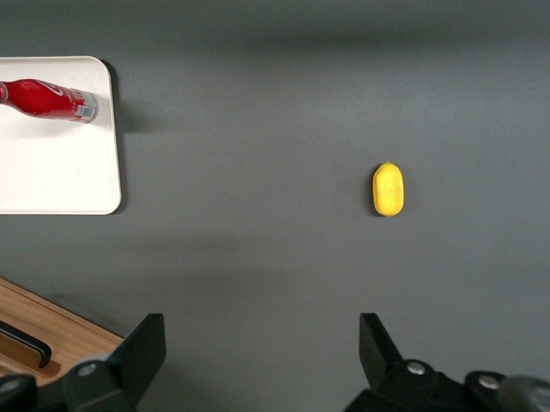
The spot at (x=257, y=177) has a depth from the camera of 57.3 cm.
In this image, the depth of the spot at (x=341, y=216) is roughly 58.0 cm.
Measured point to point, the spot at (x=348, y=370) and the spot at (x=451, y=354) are 19.7 cm apart.
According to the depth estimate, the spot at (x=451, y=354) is 62.1 cm from the camera.
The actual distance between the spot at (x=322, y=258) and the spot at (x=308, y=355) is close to 19.7 cm.
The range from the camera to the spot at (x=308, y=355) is 63.2 cm.
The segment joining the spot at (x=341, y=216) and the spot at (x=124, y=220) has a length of 38.9 cm.
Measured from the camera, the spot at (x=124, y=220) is 59.5 cm away.
